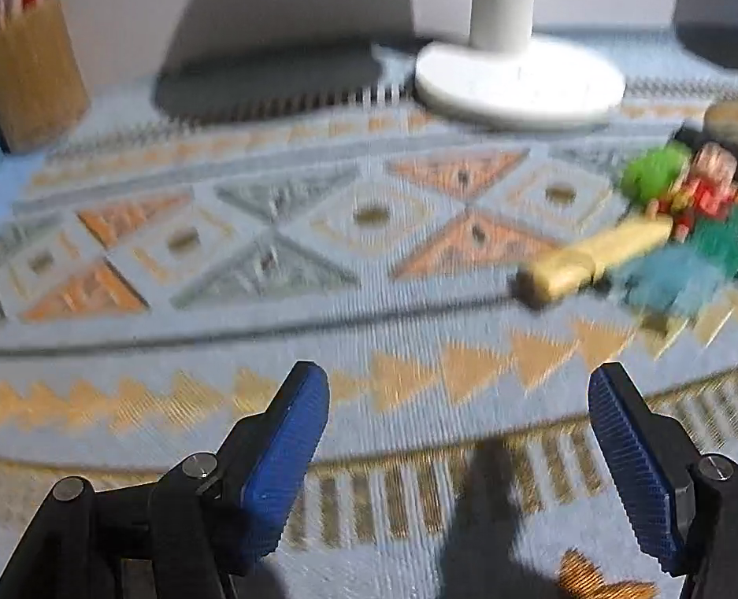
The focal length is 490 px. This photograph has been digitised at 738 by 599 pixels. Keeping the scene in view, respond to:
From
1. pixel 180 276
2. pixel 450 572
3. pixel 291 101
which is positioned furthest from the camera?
pixel 291 101

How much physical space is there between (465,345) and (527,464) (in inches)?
2.06

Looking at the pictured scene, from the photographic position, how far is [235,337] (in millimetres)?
194

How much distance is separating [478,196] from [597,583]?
18.8 centimetres

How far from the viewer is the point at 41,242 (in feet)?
0.830

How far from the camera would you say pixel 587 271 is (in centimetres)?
18.1

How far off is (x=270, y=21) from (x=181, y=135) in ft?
0.468

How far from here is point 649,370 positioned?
0.161 metres

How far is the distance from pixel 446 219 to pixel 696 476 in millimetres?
180

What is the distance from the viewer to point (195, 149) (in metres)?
0.301

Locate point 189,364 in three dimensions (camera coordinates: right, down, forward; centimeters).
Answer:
(-7.3, 2.7, 18.7)

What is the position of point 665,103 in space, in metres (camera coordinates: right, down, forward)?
(0.226, -0.149, 0.299)

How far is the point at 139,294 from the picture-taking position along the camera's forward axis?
0.708ft

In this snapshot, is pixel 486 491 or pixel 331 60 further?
pixel 331 60

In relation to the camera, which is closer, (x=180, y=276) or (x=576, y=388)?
(x=576, y=388)

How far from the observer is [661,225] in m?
0.190

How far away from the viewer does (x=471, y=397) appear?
0.165 meters

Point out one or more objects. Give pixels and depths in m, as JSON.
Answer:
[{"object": "patterned cloth", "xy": [270, 223], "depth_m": 0.240}]
